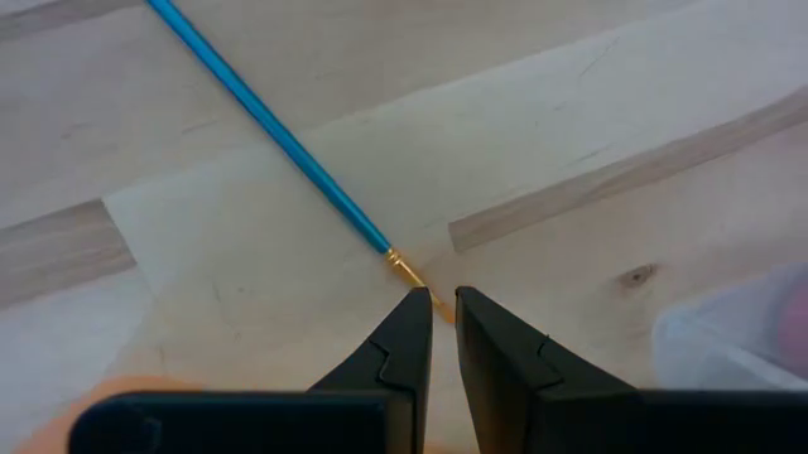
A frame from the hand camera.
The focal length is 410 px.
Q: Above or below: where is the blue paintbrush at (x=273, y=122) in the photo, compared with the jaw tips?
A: Above
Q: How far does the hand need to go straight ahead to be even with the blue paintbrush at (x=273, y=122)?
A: 2.9 cm
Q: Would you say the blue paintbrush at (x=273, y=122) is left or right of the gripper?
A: Left
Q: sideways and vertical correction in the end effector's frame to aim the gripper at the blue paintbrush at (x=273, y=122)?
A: Left: 5.0 cm, up: 4.4 cm
